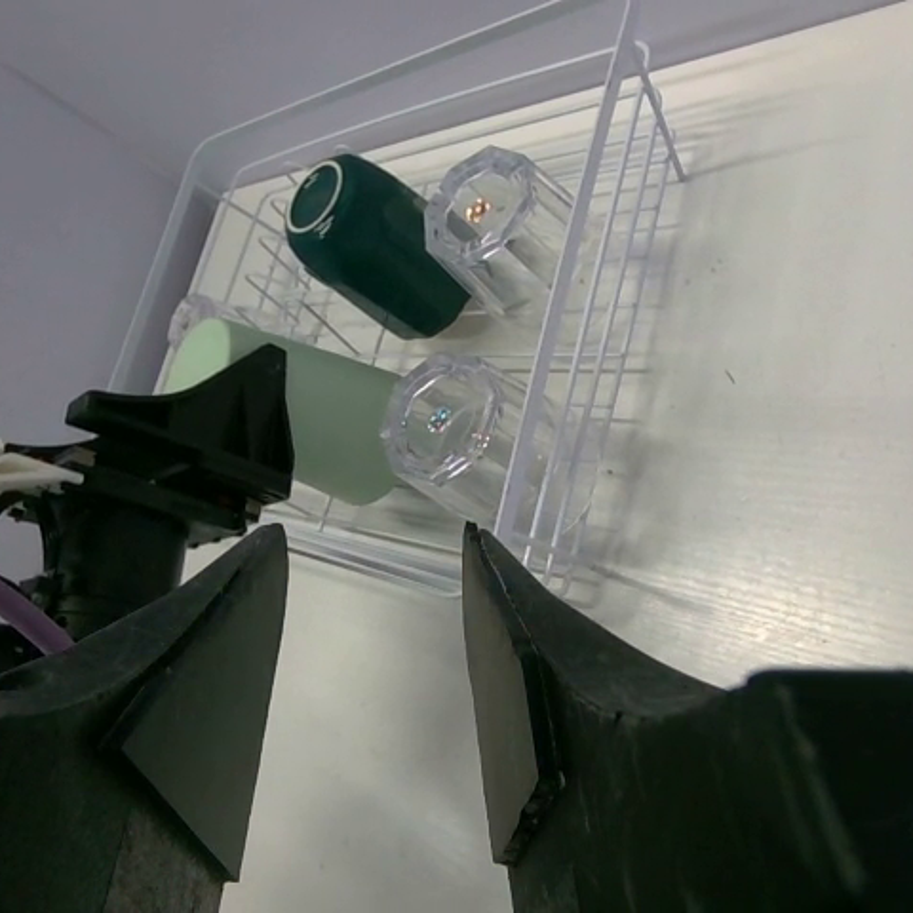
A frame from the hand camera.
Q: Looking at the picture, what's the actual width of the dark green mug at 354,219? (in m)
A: 0.073
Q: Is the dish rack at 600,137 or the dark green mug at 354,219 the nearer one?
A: dish rack
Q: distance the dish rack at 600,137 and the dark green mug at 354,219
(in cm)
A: 14.2
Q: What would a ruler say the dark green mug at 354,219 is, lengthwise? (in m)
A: 0.125
